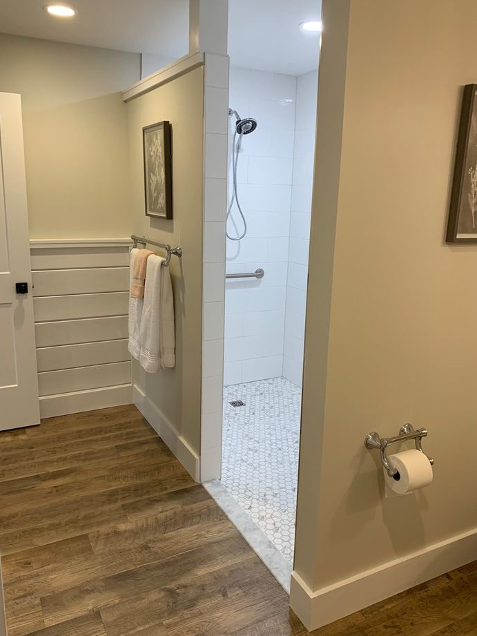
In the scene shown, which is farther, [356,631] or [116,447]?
[116,447]

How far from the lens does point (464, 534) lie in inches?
85.3

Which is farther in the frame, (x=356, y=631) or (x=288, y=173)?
(x=288, y=173)

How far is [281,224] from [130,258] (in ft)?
4.50

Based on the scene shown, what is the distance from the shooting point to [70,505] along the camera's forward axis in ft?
8.36

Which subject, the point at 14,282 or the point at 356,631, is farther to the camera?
the point at 14,282

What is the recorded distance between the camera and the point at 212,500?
2595 millimetres

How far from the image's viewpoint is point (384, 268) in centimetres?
167

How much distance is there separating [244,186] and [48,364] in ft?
6.12

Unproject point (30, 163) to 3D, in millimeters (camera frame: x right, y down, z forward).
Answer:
(-1273, -948, 3154)

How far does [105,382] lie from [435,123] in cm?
276

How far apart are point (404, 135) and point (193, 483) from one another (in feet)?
6.57

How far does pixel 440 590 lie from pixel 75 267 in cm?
269

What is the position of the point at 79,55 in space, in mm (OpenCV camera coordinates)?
(-966, -1597, 3132)

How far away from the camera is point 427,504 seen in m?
2.02

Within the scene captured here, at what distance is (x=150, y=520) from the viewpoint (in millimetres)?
2446

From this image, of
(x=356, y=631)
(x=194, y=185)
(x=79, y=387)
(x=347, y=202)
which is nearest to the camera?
(x=347, y=202)

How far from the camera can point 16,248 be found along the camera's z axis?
308cm

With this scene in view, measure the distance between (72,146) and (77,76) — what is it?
0.41 meters

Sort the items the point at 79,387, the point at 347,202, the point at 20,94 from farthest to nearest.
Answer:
the point at 79,387
the point at 20,94
the point at 347,202

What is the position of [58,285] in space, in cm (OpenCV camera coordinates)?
(-117, -21, 333)

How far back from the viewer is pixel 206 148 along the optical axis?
234 centimetres

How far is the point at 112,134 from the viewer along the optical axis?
334cm
